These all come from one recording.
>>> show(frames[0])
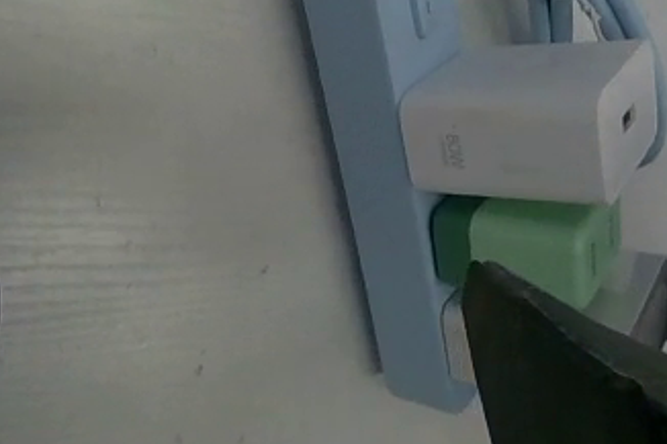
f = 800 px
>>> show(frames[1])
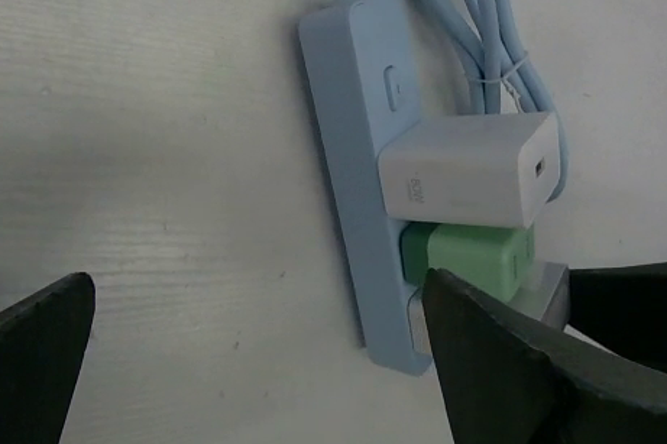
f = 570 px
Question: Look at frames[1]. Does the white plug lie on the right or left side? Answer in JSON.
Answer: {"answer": "right"}

